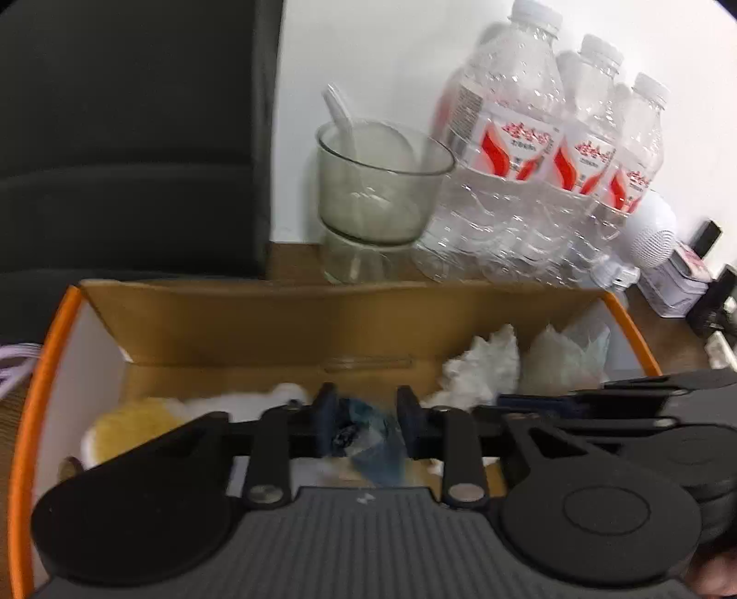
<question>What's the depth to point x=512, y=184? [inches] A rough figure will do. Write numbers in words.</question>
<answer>eight inches</answer>
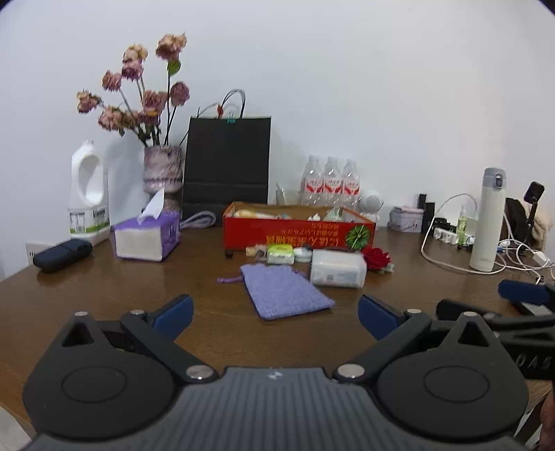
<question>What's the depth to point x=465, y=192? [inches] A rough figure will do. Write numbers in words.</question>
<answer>thirty-four inches</answer>
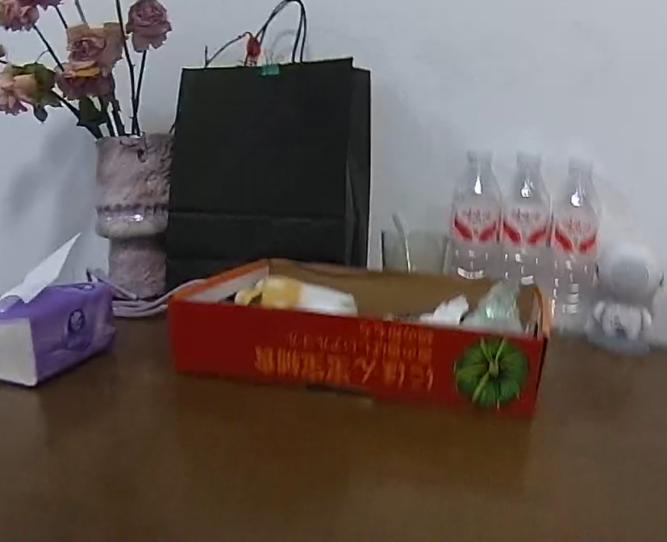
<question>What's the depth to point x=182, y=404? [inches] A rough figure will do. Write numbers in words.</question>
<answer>eighteen inches</answer>
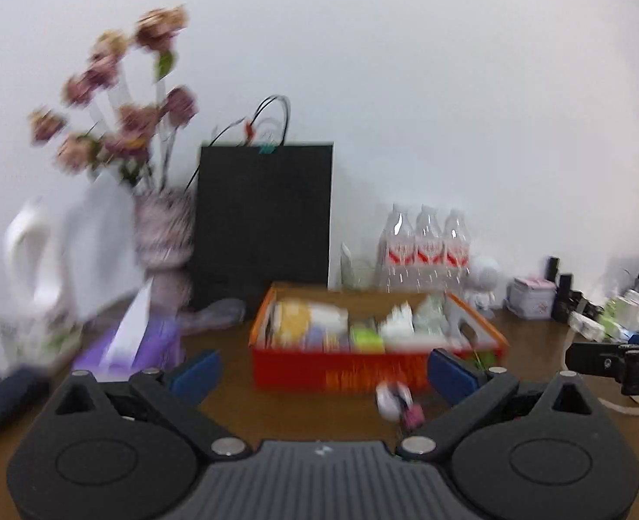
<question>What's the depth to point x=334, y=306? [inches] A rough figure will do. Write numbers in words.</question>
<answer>twenty-two inches</answer>
